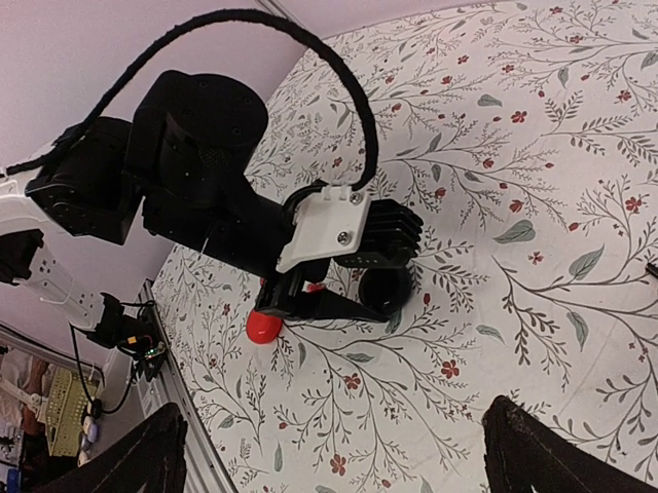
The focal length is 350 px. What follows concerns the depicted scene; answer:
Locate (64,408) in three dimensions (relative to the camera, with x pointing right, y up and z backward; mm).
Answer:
(-876, -539, -834)

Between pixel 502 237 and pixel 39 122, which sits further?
pixel 39 122

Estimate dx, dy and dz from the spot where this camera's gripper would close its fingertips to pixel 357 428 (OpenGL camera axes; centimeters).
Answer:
(2.0, -9.7, -16.4)

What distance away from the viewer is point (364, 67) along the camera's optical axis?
53.1cm

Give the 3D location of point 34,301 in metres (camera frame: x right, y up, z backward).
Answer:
(-0.695, -0.134, -0.611)

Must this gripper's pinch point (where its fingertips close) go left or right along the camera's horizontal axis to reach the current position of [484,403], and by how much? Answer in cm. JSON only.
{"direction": "right", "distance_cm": 10.2}

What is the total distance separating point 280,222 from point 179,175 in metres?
0.08

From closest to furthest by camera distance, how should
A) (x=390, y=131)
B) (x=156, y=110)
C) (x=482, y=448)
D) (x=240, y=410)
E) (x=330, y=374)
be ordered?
(x=156, y=110), (x=482, y=448), (x=330, y=374), (x=240, y=410), (x=390, y=131)

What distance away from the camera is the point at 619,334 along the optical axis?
0.16 metres

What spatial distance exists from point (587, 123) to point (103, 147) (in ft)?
1.23

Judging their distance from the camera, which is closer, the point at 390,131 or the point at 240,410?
the point at 240,410

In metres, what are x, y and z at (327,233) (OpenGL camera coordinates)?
(-0.002, 0.006, -0.198)

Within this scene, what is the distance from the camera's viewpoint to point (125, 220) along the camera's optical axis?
7.94 inches

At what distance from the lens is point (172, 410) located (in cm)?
8.8

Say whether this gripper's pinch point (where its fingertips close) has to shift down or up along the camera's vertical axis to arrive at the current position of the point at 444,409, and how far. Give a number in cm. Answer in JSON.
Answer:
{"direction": "down", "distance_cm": 6.4}

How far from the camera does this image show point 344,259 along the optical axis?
203 mm

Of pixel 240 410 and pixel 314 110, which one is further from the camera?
pixel 314 110

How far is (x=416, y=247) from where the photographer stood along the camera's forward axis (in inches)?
7.43

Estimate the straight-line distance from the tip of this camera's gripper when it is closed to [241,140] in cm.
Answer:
13.4

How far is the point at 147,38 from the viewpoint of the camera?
61.2cm

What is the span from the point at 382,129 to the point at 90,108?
0.62 metres

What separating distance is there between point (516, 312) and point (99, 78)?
0.83 m

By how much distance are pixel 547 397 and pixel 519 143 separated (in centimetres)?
21.3

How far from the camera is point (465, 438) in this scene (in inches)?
7.90

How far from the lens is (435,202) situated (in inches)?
12.27

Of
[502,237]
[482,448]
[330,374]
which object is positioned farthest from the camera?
[330,374]

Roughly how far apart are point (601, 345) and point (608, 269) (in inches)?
2.04
